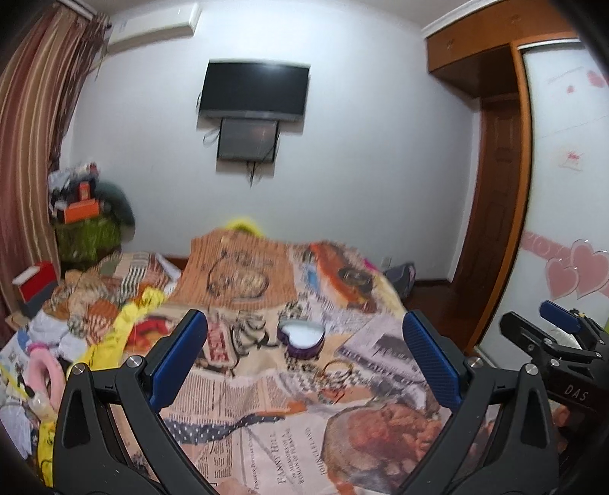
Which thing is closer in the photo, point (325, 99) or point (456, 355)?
point (456, 355)

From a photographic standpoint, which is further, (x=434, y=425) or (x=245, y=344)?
(x=245, y=344)

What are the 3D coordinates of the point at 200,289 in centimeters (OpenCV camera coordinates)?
(-34.1, 14.2, 69.6)

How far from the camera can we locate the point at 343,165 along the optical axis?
1.62 meters

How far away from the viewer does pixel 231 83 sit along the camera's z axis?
1.24 meters

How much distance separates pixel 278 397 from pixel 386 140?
70.68 inches

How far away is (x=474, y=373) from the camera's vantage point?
5.8 cm

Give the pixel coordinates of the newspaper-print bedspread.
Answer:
(267,449)

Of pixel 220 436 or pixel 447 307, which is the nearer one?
pixel 220 436

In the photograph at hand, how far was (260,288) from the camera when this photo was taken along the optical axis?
0.76 m

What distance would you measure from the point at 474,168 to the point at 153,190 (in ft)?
9.21

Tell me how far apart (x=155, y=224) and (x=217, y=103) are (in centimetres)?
98.9

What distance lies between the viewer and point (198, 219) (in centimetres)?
157.2

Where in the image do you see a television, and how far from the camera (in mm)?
(253,91), 1288 mm

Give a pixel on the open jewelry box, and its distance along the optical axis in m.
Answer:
(301, 339), 0.441 m

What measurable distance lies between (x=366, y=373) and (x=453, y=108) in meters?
2.31

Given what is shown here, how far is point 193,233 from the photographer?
159.4 cm

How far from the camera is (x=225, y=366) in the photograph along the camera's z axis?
36.7cm

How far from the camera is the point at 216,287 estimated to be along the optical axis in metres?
0.71

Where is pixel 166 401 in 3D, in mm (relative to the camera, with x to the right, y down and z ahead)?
(-53, 60, 62)
